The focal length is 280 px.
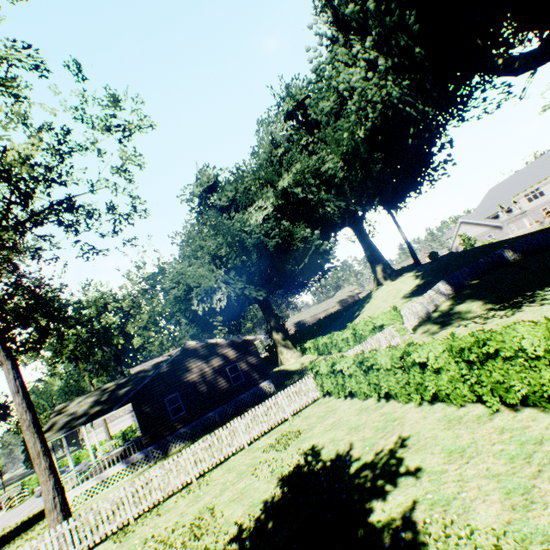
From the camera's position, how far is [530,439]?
5.48m

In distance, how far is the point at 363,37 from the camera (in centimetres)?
1512

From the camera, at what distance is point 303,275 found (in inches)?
1220

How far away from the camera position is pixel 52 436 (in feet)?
58.2

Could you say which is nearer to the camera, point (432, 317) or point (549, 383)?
point (549, 383)

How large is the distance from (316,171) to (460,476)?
33.7m

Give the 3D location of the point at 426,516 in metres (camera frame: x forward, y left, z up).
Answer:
(4.86, -2.68, -4.27)

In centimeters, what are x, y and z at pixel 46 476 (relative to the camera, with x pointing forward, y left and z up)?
(1146, 951, -840)

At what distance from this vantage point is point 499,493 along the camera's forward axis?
4.68m

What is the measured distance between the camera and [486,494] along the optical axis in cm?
478

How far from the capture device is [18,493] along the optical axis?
31.7m

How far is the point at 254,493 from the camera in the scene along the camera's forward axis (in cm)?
855

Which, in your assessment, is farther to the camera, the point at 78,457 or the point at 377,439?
the point at 78,457

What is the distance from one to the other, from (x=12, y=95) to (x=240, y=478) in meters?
16.9

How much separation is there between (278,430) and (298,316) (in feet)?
180

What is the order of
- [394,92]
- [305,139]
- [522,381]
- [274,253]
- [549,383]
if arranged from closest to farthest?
1. [549,383]
2. [522,381]
3. [394,92]
4. [274,253]
5. [305,139]

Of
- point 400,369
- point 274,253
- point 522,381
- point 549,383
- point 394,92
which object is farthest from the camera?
point 274,253

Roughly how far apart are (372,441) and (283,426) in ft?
20.6

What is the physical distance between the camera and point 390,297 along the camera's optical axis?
31.6m

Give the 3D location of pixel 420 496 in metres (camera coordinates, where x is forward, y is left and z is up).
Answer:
(5.42, -2.87, -4.36)

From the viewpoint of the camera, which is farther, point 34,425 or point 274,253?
point 274,253

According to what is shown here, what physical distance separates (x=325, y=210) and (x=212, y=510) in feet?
94.2

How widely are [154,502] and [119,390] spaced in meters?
12.3
